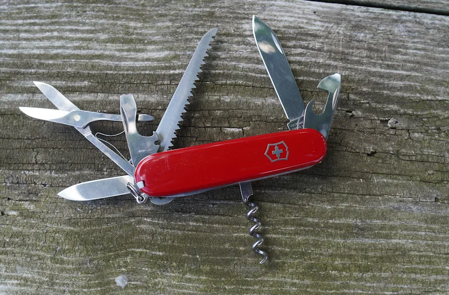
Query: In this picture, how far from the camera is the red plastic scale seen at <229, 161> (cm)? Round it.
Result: The depth is 17cm.
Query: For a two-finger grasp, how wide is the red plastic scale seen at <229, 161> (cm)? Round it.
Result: Looks like 2cm.
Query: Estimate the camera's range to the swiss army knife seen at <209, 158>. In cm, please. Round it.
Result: It's about 17cm away.
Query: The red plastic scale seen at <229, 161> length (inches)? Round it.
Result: Around 4in, longest side.
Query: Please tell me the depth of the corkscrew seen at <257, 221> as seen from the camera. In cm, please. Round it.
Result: 18cm, roughly.
